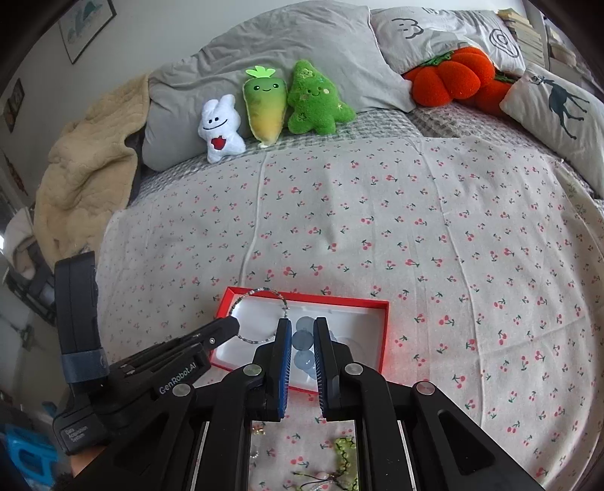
The carrot plush near x=264, y=108 closer than 90 centimeters to the lens? Yes or no? Answer: Yes
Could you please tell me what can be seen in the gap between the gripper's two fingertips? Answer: Some round, pale blue-grey objects can be seen between the fingertips.
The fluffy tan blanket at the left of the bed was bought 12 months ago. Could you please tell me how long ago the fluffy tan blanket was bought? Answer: The fluffy tan blanket was bought 12 months ago.
Which has the lower depth value, pixel x=387, y=139 or the green tree plush near x=315, y=100? Answer: pixel x=387, y=139
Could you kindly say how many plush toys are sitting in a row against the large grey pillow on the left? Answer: Three plush toys.
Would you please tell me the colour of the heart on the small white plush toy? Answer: It is red.
